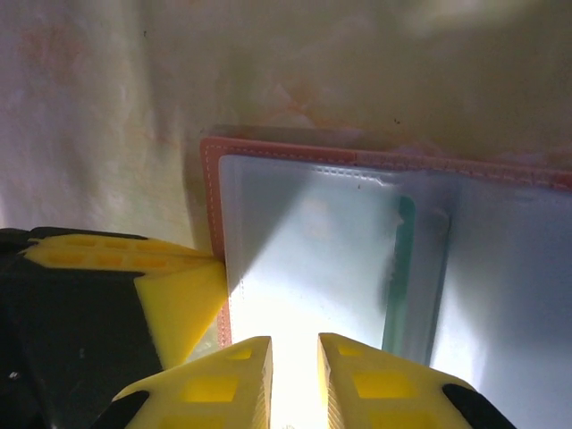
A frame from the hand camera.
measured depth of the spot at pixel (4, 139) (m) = 0.230
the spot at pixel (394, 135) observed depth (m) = 0.089
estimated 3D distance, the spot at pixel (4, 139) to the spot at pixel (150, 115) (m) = 0.161
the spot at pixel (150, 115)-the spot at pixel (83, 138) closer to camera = spot at pixel (150, 115)
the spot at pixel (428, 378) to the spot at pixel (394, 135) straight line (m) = 0.057
